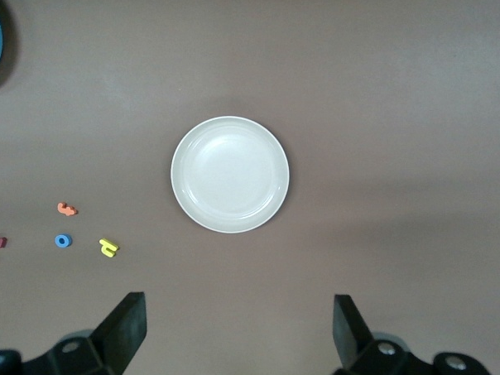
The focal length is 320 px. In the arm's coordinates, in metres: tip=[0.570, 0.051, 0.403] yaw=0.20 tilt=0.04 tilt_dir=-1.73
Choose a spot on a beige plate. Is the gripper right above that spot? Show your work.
Beige plate: pixel (230, 174)
Spot straight below the gripper: (258, 183)
Offset right in the image ≈ -0.048 m
Offset up in the image ≈ 0.017 m
Image right, in the arm's axes = (cos(yaw), sin(yaw)) = (cos(0.20), sin(0.20)) = (0.980, 0.199)
Image up, in the arm's axes = (-sin(yaw), cos(yaw)) = (-0.199, 0.980)
Move = offset right × image right + offset up × image up = -0.048 × (0.980, 0.199) + 0.017 × (-0.199, 0.980) = (-0.050, 0.007) m
New position = tip + move = (0.570, 0.051) + (-0.050, 0.007) = (0.520, 0.058) m
Length of the move = √((-0.050)² + 0.007²) = 0.050 m
Lined up (within 0.02 m)? 0.050 ≥ 0.02, so no
